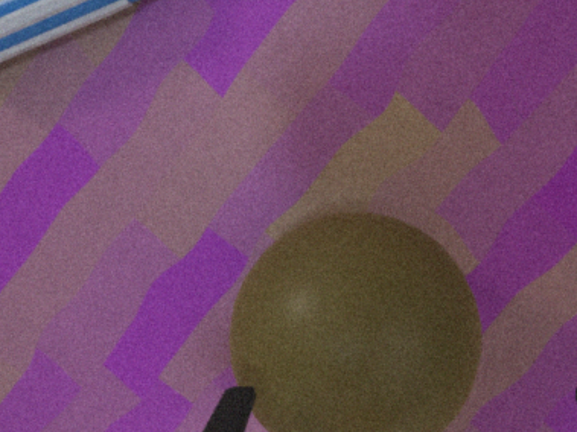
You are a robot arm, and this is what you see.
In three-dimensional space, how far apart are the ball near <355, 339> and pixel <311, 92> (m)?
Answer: Somewhere around 0.083 meters.
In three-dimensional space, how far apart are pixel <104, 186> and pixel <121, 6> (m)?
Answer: Somewhere around 0.054 meters.
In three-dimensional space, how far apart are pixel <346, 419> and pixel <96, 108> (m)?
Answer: Somewhere around 0.121 meters.
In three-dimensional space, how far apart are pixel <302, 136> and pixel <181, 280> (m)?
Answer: Somewhere around 0.060 meters.
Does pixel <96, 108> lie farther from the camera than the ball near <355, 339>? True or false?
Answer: True
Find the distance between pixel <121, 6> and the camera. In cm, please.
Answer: Roughly 17.6 centimeters.
